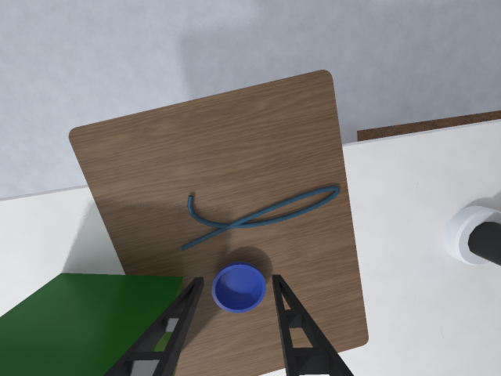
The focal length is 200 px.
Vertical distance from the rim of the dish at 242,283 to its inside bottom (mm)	18
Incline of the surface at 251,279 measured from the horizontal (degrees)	1
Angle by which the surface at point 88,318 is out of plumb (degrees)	0
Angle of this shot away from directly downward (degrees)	12
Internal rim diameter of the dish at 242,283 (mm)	66
